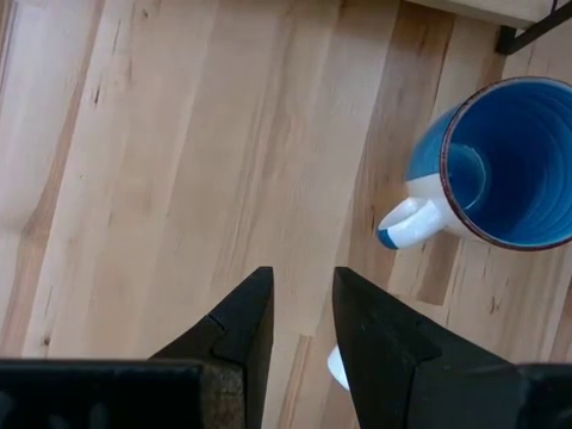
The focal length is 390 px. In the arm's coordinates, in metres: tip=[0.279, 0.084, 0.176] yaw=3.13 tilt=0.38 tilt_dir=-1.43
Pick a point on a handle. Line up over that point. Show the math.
Handle: pixel (411, 222)
Where the gripper would land: (303, 249)
Offset right in the picture ~ 0.060 m
Offset up in the picture ~ 0.019 m
Picture right, in the arm's axes = (cos(yaw), sin(yaw)) = (cos(3.13), sin(3.13)) = (-1.000, 0.012)
Picture up, in the arm's axes = (-sin(yaw), cos(yaw)) = (-0.012, -1.000)
Move = offset right * picture right + offset up * picture up = 0.060 * (-1.000, 0.012) + 0.019 * (-0.012, -1.000) = (-0.060, -0.018) m
New position = tip + move = (0.279, 0.084) + (-0.060, -0.018) = (0.219, 0.066) m
Length of the move = sqrt((-0.060)**2 + (-0.018)**2) = 0.063 m
Lined up to begin with (within 0.02 m)? 0.063 >= 0.02, so no
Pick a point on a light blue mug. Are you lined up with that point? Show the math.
Light blue mug: pixel (513, 176)
Where the gripper would land: (303, 249)
Offset right in the picture ~ 0.140 m
Offset up in the picture ~ 0.050 m
Picture right, in the arm's axes = (cos(yaw), sin(yaw)) = (cos(3.13), sin(3.13)) = (-1.000, 0.012)
Picture up, in the arm's axes = (-sin(yaw), cos(yaw)) = (-0.012, -1.000)
Move = offset right * picture right + offset up * picture up = 0.140 * (-1.000, 0.012) + 0.050 * (-0.012, -1.000) = (-0.141, -0.048) m
New position = tip + move = (0.279, 0.084) + (-0.141, -0.048) = (0.138, 0.036) m
Length of the move = sqrt((-0.141)**2 + (-0.048)**2) = 0.149 m
Lined up (within 0.02 m)? 0.149 >= 0.02, so no
